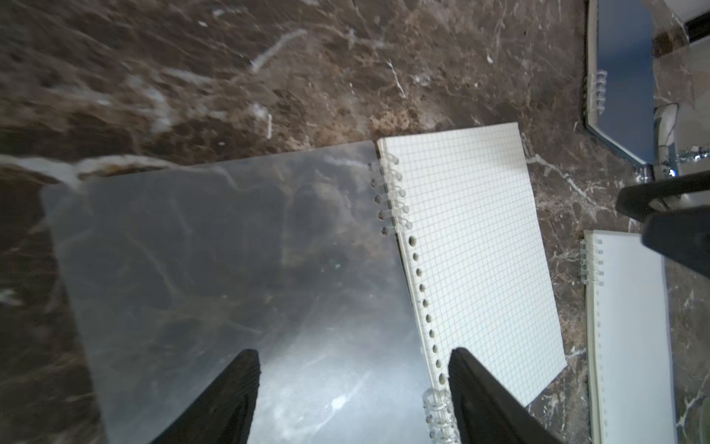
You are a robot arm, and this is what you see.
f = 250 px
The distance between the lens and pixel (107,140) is 0.104 m.
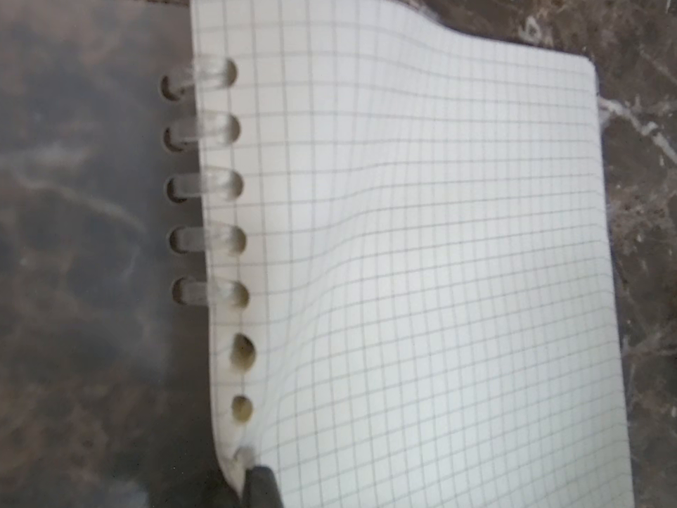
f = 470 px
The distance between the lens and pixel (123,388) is 0.087 m.
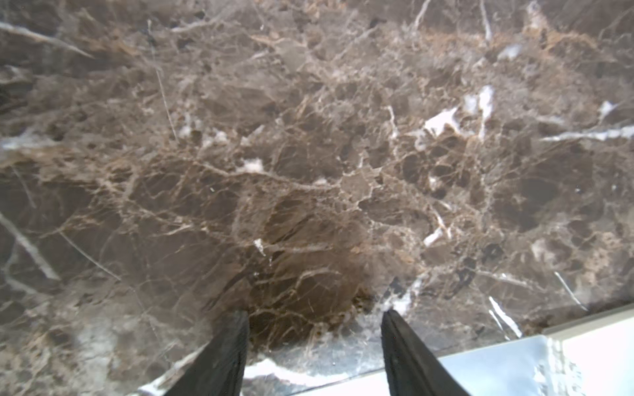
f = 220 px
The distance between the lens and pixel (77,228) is 0.092 m.
